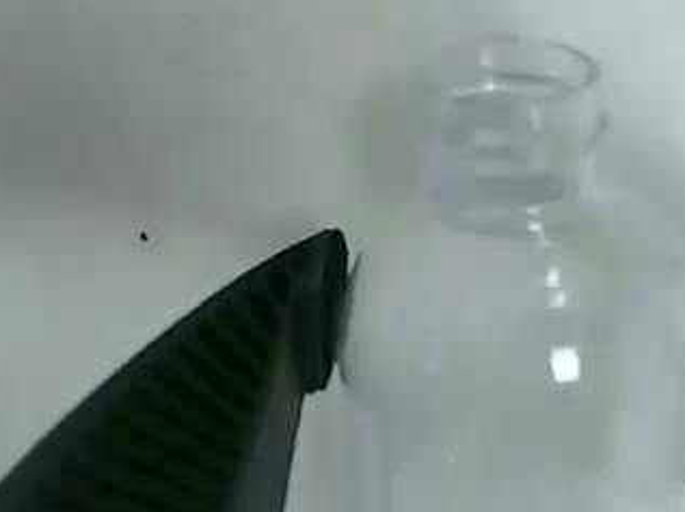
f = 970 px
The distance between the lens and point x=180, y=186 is 5 in.
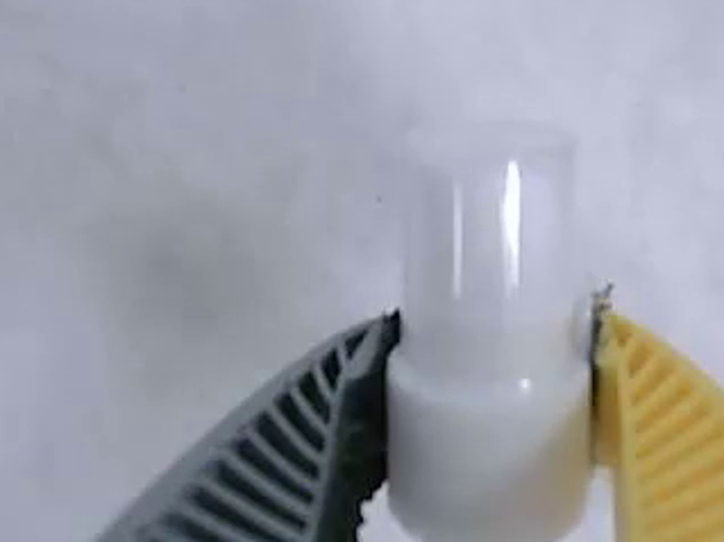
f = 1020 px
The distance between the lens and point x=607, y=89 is 6 in.
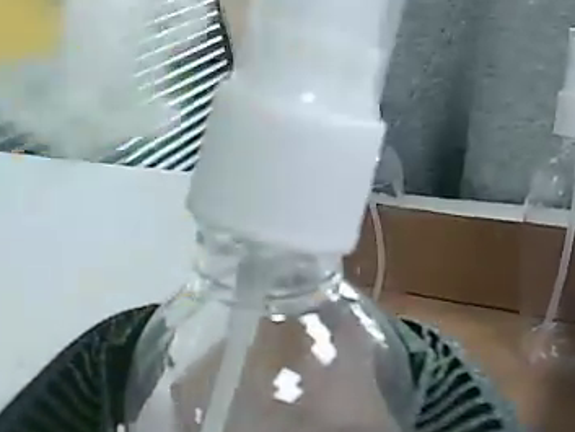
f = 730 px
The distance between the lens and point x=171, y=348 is 4 in.
